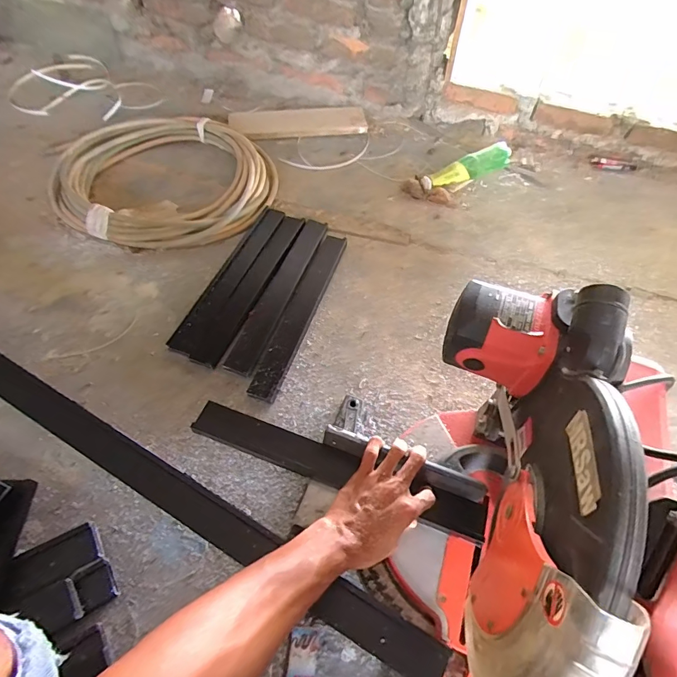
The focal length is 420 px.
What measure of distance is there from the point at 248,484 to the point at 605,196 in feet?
3.30

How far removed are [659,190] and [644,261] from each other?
0.26 metres

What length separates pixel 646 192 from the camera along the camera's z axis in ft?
3.26

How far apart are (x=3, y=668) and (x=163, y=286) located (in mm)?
626

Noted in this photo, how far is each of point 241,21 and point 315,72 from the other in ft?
0.70

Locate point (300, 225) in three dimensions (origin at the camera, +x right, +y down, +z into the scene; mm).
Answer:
(-78, -234, 871)

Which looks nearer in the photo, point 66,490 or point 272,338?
point 66,490

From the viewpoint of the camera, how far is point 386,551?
44.2 cm

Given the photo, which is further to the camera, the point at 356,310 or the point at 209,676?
the point at 356,310

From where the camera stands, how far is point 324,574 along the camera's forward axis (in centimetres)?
38.5

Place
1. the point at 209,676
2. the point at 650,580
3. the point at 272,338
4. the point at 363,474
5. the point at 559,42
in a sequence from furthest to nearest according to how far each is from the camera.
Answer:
the point at 559,42
the point at 272,338
the point at 363,474
the point at 650,580
the point at 209,676

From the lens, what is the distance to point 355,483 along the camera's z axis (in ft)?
1.58

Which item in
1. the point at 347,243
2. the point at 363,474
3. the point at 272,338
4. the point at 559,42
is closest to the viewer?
the point at 363,474

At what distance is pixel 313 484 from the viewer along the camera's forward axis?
54.0 centimetres

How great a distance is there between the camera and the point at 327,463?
0.55 metres

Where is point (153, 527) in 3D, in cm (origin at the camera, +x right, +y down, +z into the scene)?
(-24.8, 25.3, 56.4)

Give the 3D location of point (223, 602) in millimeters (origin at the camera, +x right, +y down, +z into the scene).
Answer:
(-83, 190, 304)

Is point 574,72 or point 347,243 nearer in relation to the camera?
point 347,243

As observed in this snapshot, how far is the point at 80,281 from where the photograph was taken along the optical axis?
0.78 metres

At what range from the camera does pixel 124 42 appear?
3.743 feet

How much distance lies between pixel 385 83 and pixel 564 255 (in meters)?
0.62

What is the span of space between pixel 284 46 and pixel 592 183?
2.717ft

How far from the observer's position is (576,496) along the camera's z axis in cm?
29.7
